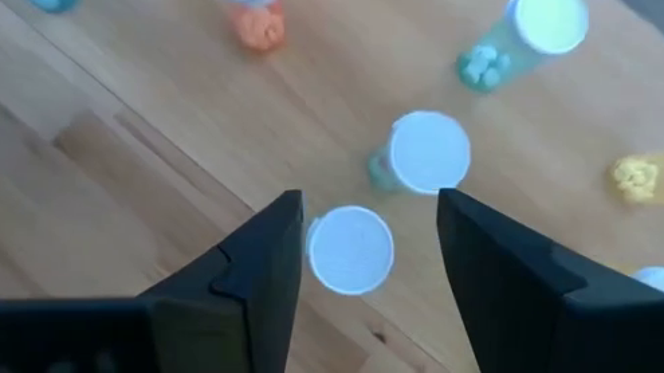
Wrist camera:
From the camera's view, is it false that the bottle located at (539, 30) is to the right of the gripper?
Answer:
No.
Scanning the photo from its right edge to its left, does the centre come before or after the bottle located at (539, 30)?
Answer:
After.
